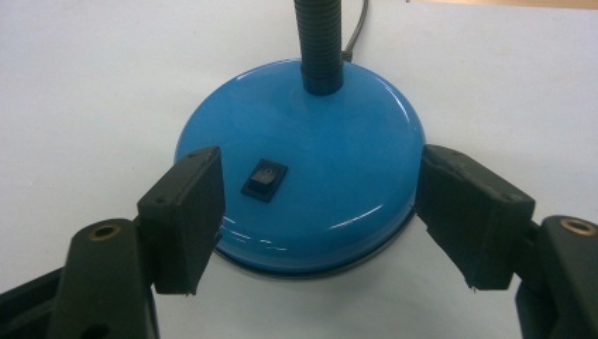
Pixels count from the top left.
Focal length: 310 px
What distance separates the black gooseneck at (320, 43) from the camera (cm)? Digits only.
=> 15.5
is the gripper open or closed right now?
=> it's open, with a wide gap between the fingers.
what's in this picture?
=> a round, glossy blue base with a black switch and a dark ribbed neck sits on a white surface, with dark gripper fingers on either side of the view.
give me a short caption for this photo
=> blue lamp base between gripper fingers
